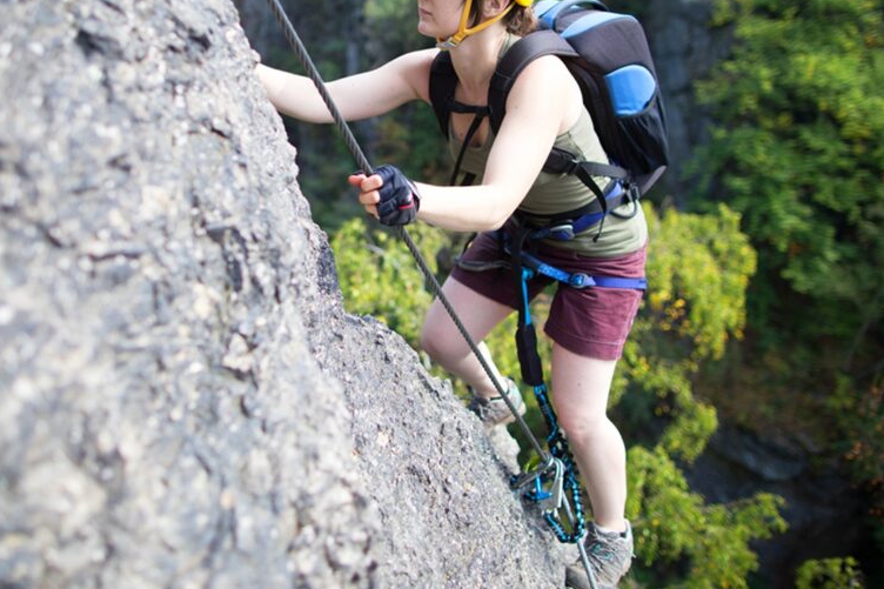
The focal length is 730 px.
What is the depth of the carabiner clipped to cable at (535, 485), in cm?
319.1
